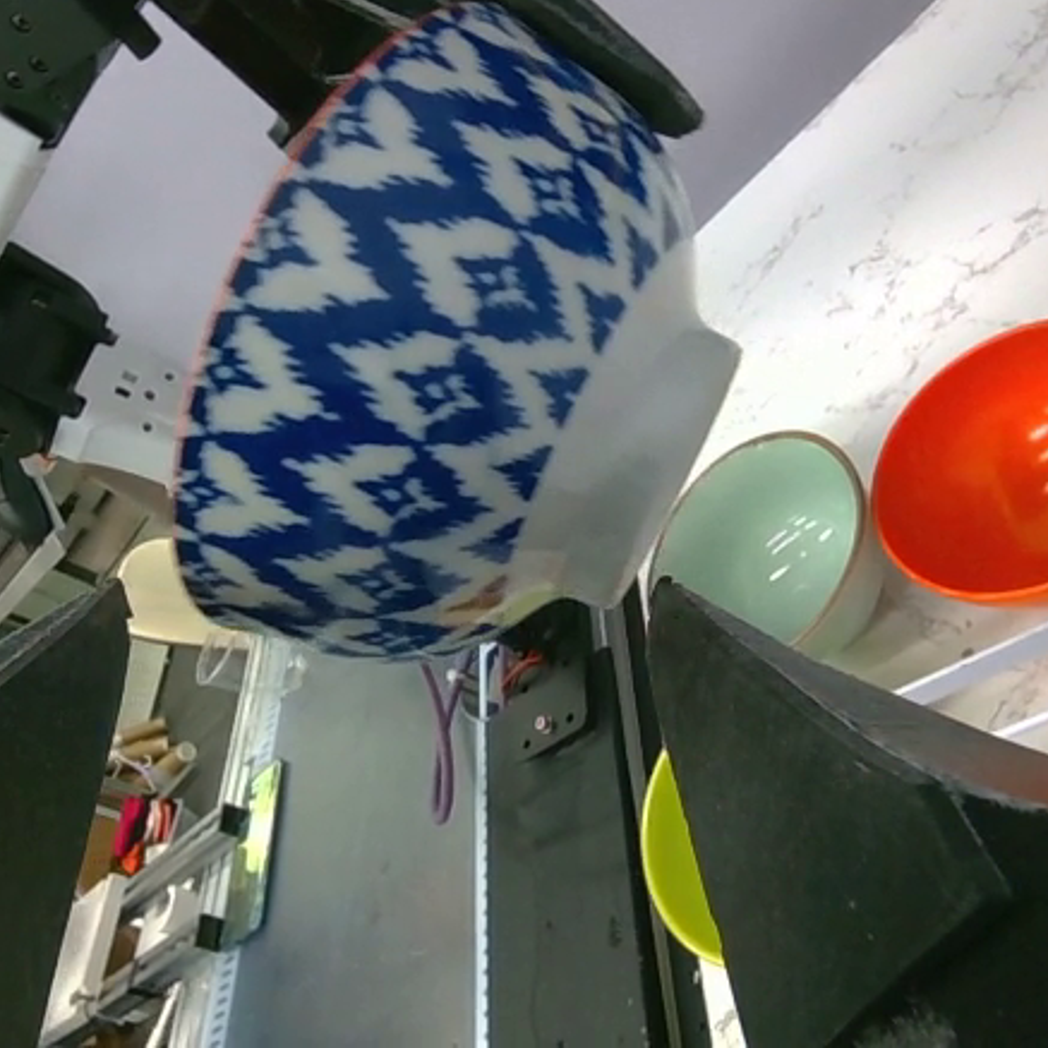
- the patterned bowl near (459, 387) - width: 7.0 cm
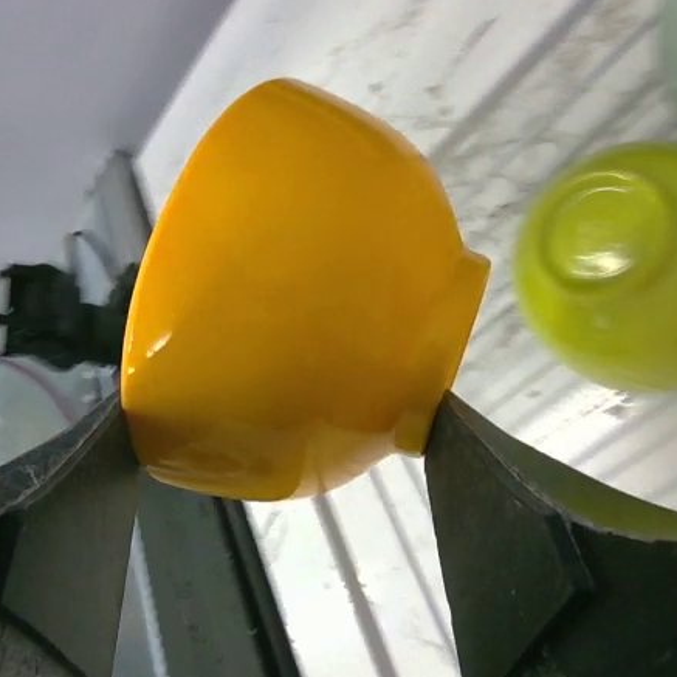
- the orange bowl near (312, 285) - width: 6.8 cm
